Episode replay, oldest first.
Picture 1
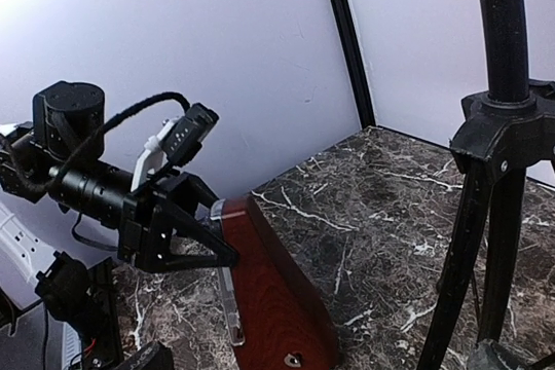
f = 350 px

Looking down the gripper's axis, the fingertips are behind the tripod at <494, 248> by 8.4 cm.
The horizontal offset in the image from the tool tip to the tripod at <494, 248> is 9.7 cm right.
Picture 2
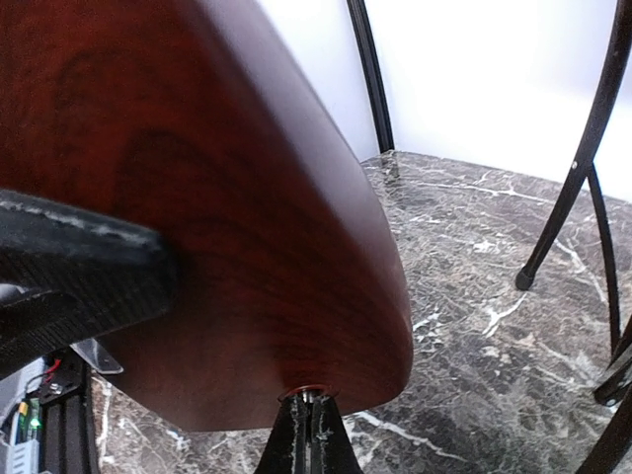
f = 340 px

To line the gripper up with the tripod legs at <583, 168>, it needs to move 17.5 cm right.
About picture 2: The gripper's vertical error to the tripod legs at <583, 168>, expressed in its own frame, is 5.7 cm up.
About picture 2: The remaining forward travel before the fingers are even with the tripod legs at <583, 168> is 10.5 cm.
